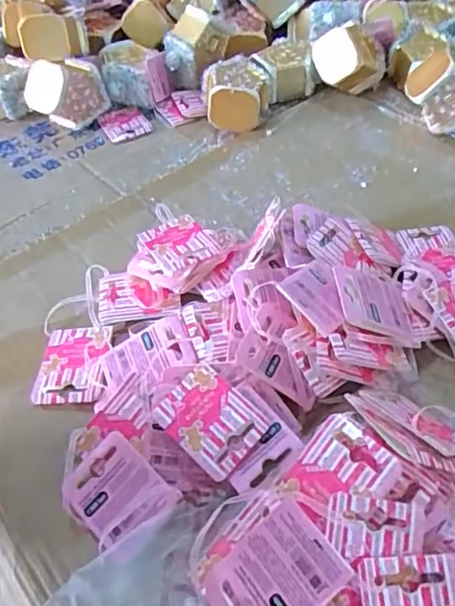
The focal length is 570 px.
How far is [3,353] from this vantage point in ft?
1.378

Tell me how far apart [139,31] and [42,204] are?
282 millimetres

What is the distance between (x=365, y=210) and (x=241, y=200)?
0.110 meters

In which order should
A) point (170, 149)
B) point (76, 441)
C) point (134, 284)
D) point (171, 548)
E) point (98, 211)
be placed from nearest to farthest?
1. point (171, 548)
2. point (76, 441)
3. point (134, 284)
4. point (98, 211)
5. point (170, 149)

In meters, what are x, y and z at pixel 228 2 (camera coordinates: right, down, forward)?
(0.001, -0.367, 0.667)

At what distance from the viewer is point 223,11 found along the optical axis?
2.172ft

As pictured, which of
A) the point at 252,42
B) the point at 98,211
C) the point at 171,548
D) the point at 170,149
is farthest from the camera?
the point at 252,42

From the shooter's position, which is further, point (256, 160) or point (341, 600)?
point (256, 160)

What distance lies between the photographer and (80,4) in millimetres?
706

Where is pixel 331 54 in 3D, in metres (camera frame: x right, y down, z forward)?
(0.108, -0.258, 0.567)

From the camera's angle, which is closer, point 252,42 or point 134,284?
point 134,284

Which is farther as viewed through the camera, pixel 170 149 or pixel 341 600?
pixel 170 149

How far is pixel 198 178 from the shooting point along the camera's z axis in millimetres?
534

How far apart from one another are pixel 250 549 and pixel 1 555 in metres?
0.153

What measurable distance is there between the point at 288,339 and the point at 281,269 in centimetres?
5.9

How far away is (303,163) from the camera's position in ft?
1.796

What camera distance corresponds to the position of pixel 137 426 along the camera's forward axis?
36.1cm

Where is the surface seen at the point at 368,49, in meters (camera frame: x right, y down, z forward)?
(0.154, -0.276, 0.594)

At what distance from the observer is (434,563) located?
0.886 ft

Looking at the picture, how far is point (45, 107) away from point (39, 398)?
0.321 metres

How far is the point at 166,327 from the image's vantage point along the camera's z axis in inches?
15.74

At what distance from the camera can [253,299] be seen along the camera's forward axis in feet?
1.239

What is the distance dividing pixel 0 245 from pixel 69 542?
267 mm
